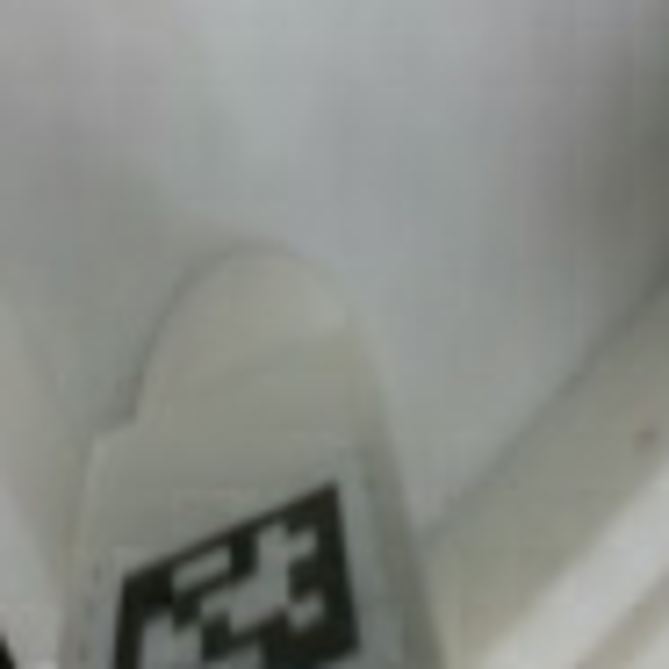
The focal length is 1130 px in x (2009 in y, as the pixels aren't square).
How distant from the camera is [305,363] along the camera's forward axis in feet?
0.407

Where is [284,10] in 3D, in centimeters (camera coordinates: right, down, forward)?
(-0.6, -2.3, 14.5)

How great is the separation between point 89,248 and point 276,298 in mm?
25

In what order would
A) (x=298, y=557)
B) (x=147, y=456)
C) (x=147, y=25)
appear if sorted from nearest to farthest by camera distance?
(x=298, y=557), (x=147, y=456), (x=147, y=25)

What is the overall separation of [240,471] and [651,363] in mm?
61

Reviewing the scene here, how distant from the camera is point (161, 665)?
0.093m

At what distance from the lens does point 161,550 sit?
0.106m

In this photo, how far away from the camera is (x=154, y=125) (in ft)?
0.478

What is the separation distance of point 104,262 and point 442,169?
45 mm

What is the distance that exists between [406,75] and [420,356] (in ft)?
0.072

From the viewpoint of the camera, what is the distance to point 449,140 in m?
0.150

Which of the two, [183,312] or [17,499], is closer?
[17,499]

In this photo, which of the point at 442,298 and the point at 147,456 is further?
the point at 442,298

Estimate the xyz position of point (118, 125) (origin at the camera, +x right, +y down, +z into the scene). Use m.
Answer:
(-0.028, -0.015, 0.145)

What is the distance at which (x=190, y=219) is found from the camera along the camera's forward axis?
0.486 ft

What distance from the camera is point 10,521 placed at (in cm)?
12.5

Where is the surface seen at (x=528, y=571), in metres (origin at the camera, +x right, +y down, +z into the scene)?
(0.024, 0.016, 0.140)

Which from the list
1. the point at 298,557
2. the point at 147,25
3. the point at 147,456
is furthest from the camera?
the point at 147,25

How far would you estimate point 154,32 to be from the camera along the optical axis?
0.144 m

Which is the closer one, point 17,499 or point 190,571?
point 190,571

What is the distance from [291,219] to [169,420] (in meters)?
0.031

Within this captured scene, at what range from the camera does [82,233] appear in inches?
5.79

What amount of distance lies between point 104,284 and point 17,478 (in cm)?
2.4
